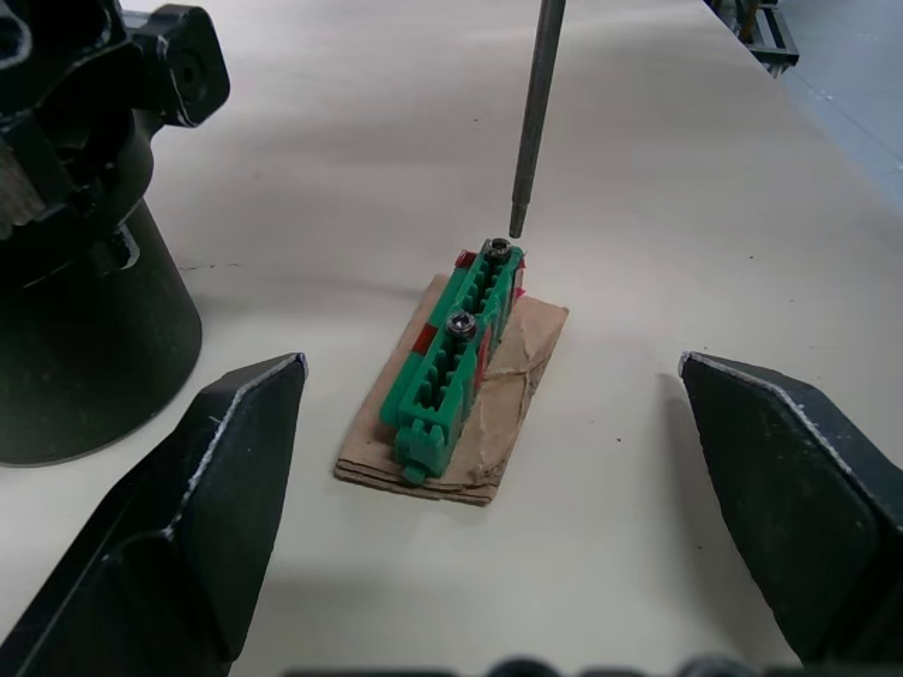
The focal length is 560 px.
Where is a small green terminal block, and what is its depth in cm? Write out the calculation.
Location: (431, 398)
Opposite edges: (415, 342), (482, 371)
Span in the image = √((482 − 415)² + (371 − 342)²) = 73 px
Actual span ≈ 1.3 cm
Distance = focal length × actual span / span in the image = 560 × 1.3 / 73 = 10.0 cm
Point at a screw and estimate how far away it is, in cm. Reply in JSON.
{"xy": [462, 323], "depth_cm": 9.8}
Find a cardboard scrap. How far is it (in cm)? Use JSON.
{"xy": [484, 447], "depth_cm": 9.6}
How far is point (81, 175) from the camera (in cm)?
6.9
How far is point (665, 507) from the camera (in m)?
0.091
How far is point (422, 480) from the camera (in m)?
0.091
